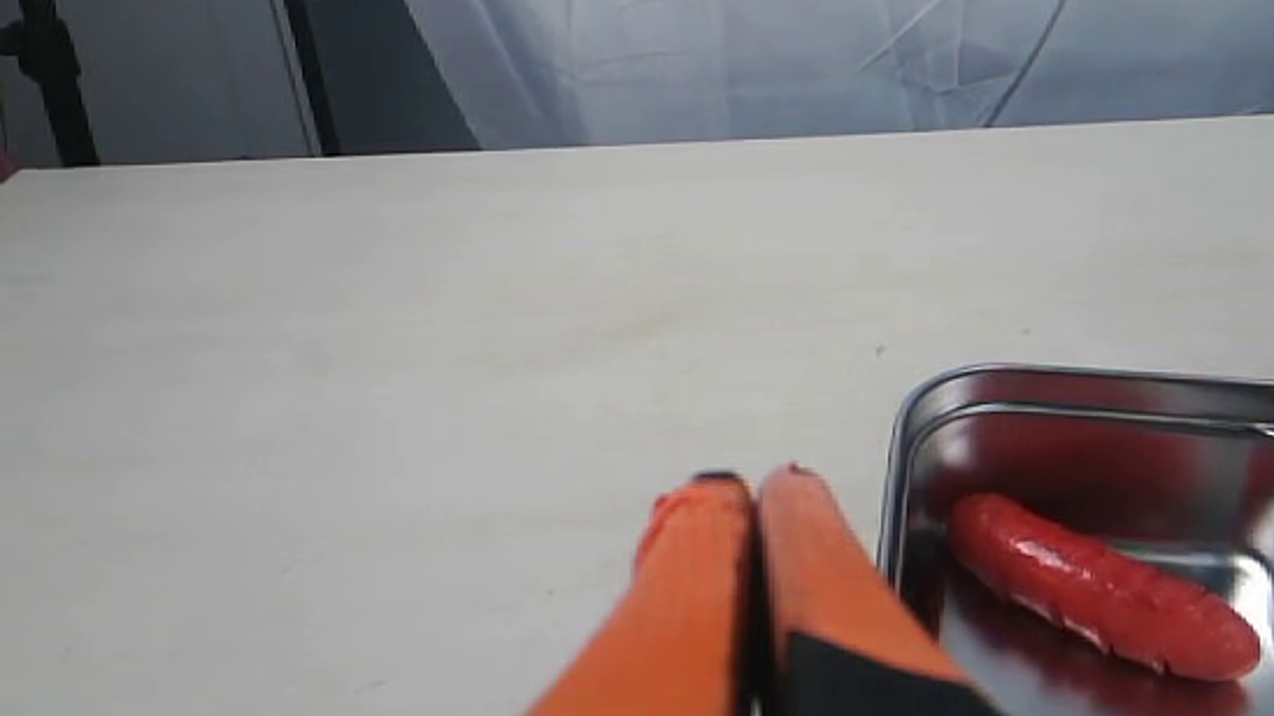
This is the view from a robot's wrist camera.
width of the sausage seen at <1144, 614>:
3 centimetres
